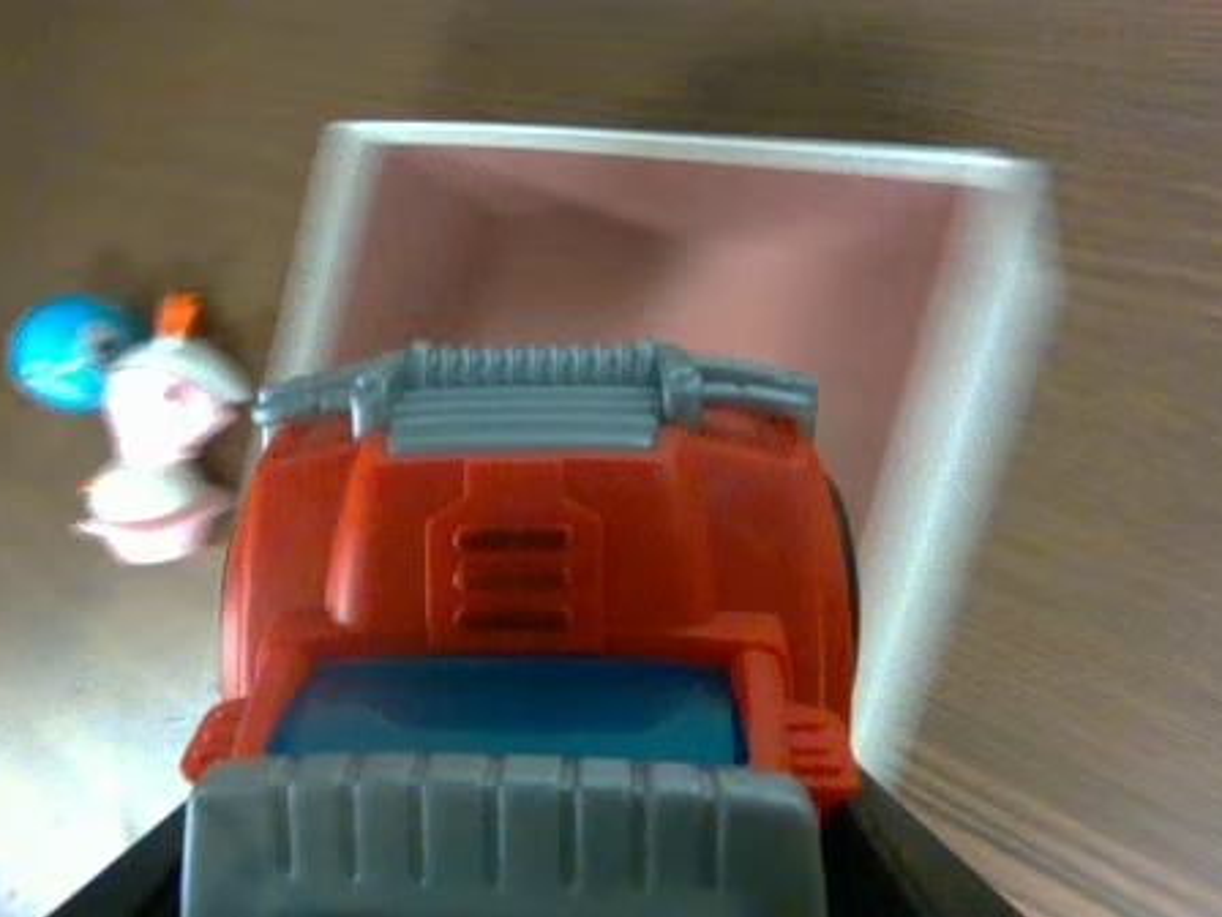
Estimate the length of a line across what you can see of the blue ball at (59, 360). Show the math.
Actual span ≈ 6.1 cm
Edge pixels: (35, 396), (102, 300)
Span in pixels = sqrt((102 - 35)^2 + (396 - 300)^2) = 117 px
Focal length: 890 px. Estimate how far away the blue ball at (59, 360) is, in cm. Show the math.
Distance from the camera = focal length * actual span / span in pixels = 890 * 6.1 / 117 = 46.4 cm
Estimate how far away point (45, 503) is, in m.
0.53
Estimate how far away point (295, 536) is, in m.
0.08
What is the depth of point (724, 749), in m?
0.07
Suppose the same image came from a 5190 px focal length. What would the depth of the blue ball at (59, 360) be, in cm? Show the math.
Distance from the camera = focal length * actual span / span in pixels = 5190 * 6.1 / 117 = 270.6 cm
